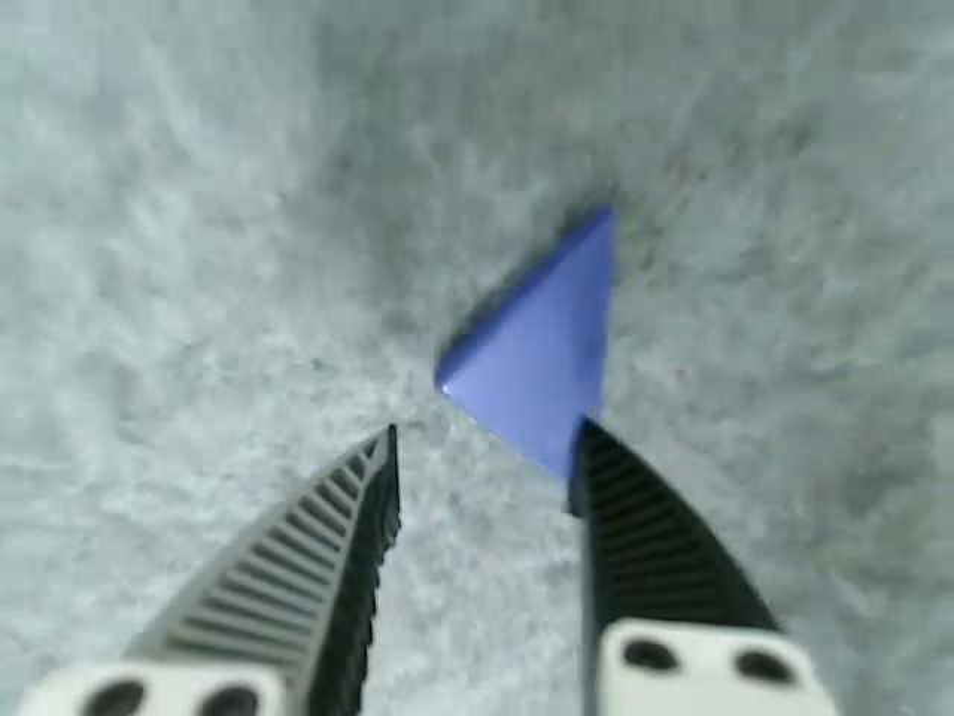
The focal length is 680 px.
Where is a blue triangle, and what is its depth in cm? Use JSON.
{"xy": [537, 351], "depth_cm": 13.8}
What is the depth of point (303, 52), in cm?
11.3
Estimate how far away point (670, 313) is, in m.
0.141
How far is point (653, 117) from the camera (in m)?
0.123
